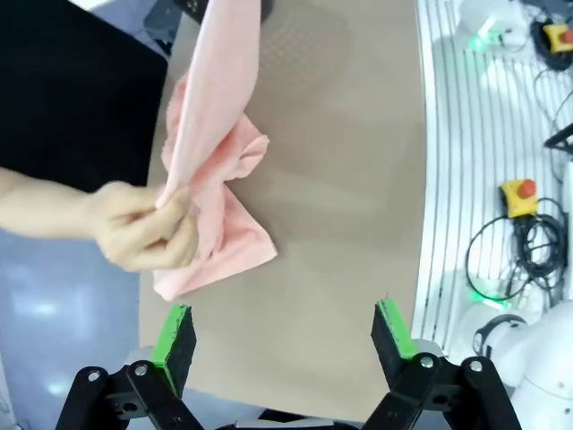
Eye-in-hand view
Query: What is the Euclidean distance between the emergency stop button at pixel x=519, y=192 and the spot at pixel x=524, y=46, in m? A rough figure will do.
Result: 0.44 m
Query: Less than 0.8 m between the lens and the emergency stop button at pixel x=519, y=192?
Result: Yes
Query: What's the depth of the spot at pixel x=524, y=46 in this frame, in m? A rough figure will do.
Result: 0.62 m
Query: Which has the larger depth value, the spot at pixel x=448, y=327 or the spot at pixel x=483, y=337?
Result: The spot at pixel x=448, y=327
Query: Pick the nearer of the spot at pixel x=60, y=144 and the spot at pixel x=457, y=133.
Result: The spot at pixel x=60, y=144
